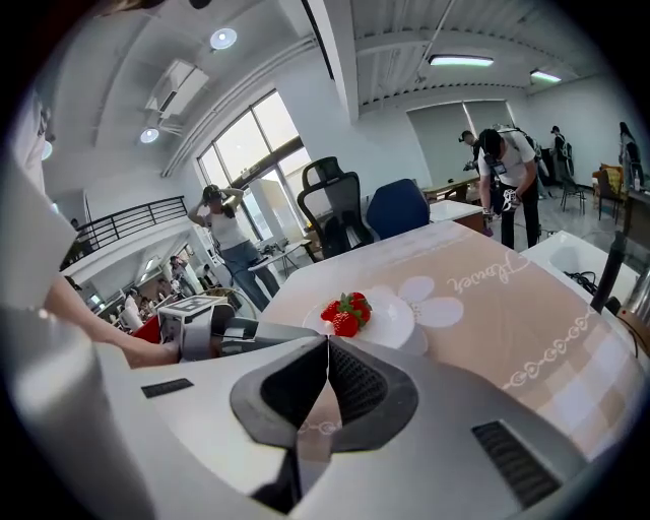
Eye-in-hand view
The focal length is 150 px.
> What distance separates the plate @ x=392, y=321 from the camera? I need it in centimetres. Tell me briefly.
Maybe 16.8 cm.
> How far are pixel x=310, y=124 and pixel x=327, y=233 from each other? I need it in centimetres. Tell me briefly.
Roughly 344.4 cm in a straight line.
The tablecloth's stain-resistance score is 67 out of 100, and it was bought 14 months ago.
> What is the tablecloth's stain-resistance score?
The tablecloth's stain-resistance score is 67 out of 100.
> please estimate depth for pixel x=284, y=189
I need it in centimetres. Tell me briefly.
388.8 cm from the camera.
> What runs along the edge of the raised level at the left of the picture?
A black metal railing
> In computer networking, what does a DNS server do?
A DNS server translates domain names into IP addresses.
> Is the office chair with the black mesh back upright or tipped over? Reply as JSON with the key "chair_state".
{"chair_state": "upright"}
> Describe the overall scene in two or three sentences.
A gripper reaches toward a table with a beige and pink patterned cover, where red strawberries sit on a white dish. Behind it is a bright, high-ceilinged room with large windows, office chairs and ceiling lights. Several people are standing around in the background.
